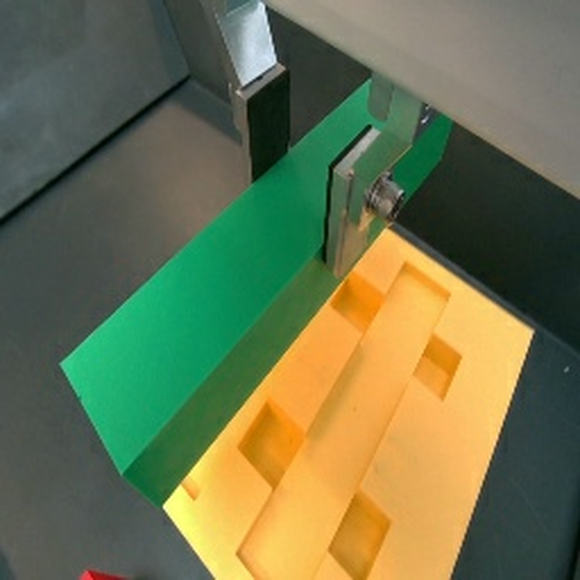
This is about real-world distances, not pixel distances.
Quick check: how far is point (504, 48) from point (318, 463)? 20.7 cm
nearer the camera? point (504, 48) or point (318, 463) point (504, 48)
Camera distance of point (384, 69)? 6.9 cm
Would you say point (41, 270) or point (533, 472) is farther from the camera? point (41, 270)
